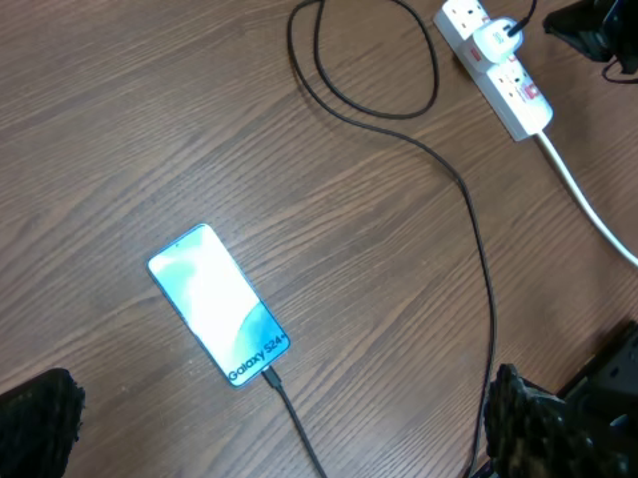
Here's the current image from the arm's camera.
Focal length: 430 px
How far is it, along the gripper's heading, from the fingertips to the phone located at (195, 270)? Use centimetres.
31.3 centimetres
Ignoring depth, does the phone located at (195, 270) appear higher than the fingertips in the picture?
Yes
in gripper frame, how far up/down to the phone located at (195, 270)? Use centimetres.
Down 15.1 centimetres
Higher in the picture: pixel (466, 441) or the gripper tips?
The gripper tips
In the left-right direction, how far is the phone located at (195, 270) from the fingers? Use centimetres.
Left 9.6 centimetres
